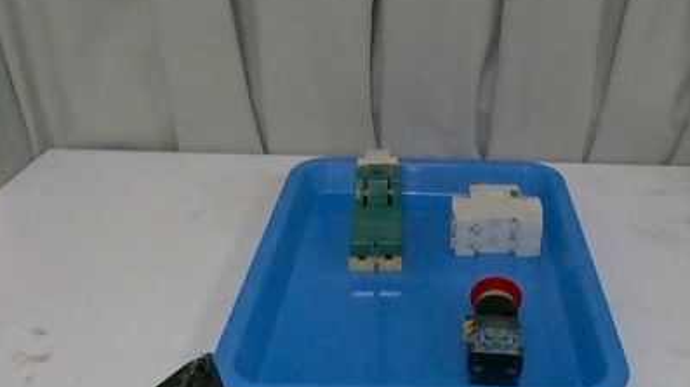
gripper has to go right for the flat blue plastic tray at (327,334)?
1: Yes
2: No

2

How far to go forward till I'm level with the flat blue plastic tray at (327,334)?
1: 64 centimeters
2: 32 centimeters

2

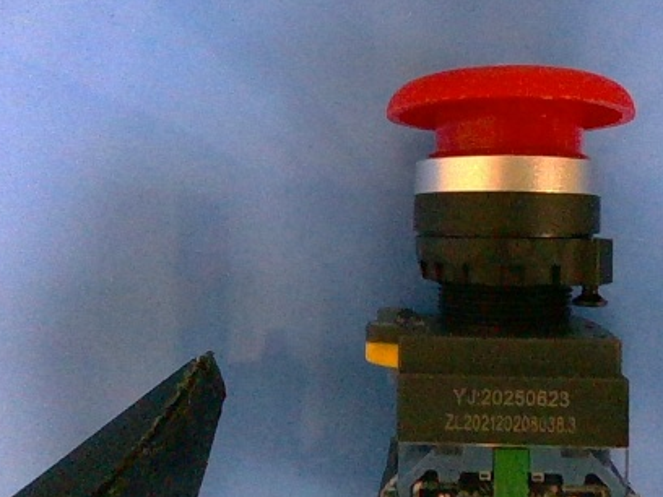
How far to go forward till I'm level with the button at (514,112)? Roughly is fine.

1 centimeter

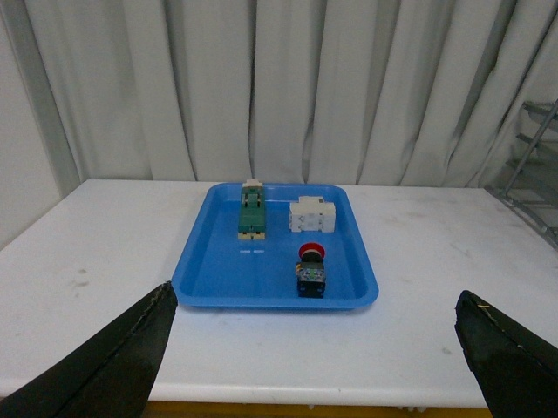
How far to go forward till I'm level with the glossy blue tray at (205,271)?
1: 22 centimeters
2: 32 centimeters
3: 71 centimeters
4: 48 centimeters

2

